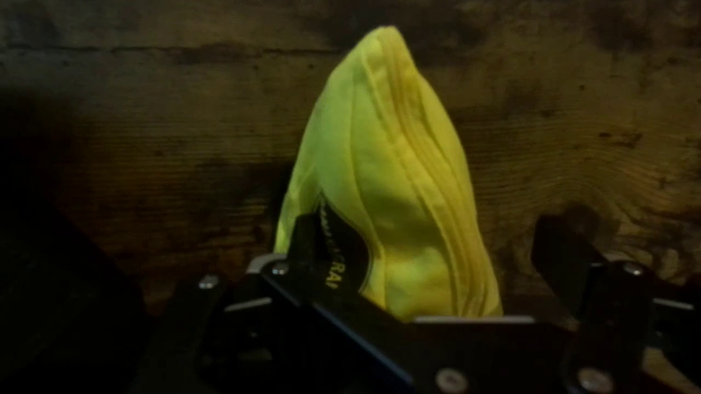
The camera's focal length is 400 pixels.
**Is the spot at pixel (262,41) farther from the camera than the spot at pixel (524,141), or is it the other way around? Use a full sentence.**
Of the spot at pixel (262,41) and the spot at pixel (524,141), the one farther from the camera is the spot at pixel (524,141).

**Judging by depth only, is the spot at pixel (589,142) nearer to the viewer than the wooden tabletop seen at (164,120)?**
No.

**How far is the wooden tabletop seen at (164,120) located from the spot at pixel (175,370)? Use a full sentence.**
Measured point to point, the wooden tabletop seen at (164,120) and the spot at pixel (175,370) are 11.8 cm apart.

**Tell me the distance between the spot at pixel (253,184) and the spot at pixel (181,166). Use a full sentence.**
The distance separating the spot at pixel (253,184) and the spot at pixel (181,166) is roughly 3.1 cm.

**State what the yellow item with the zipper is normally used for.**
It looks like a pouch, normally used to store and carry small items.

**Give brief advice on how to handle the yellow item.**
Pinch the soft fabric firmly

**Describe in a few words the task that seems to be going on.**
Apparently grasping a pouch on a table

